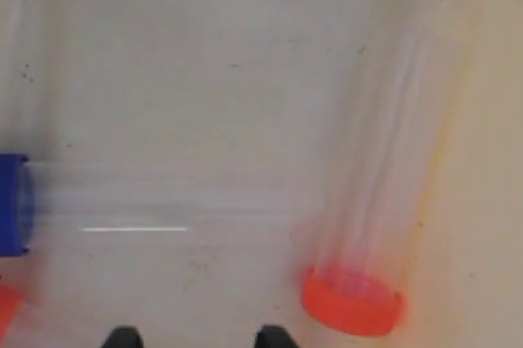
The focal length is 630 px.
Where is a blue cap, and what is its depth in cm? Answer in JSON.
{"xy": [3, 204], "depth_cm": 19.7}
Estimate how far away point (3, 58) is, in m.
0.208
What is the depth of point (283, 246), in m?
0.231
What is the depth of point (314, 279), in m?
0.223
